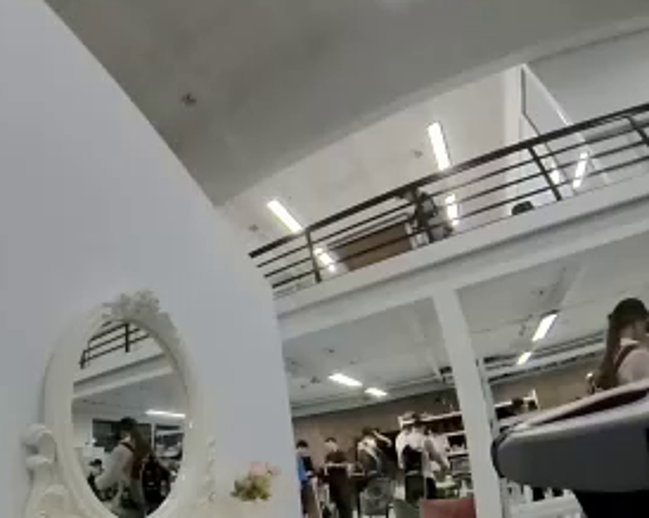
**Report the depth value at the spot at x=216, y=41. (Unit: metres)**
About 4.057 metres.

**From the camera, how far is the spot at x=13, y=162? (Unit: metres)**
The depth is 0.746 metres.

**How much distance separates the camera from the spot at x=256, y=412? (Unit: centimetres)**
Maybe 142.3 centimetres.

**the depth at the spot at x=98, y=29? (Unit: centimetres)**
Close to 350.1 centimetres.

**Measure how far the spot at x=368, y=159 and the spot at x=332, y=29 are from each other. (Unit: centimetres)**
Around 177.5 centimetres.

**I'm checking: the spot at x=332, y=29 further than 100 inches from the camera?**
yes

